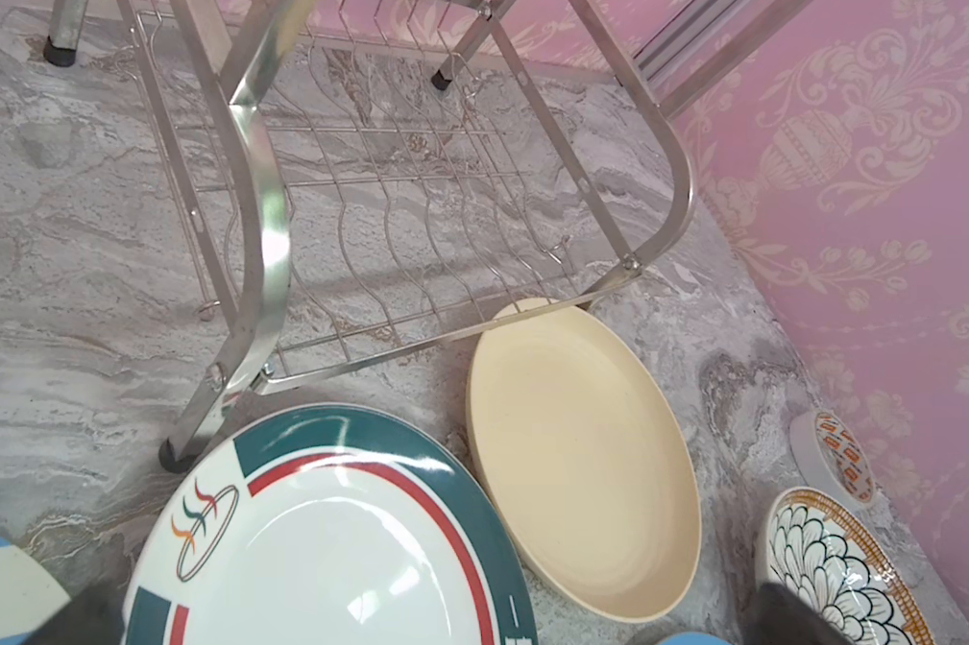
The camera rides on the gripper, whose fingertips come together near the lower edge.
Prompt: How much more must the gripper move forward for its fingers to be level with the dish rack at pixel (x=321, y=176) in centimetres? No need to be exact.
Response: Roughly 36 cm.

Prompt: For the dish rack, what's the left/right correction for the gripper in centimetres? No need to be exact.
Response: About 7 cm to the left, I think.

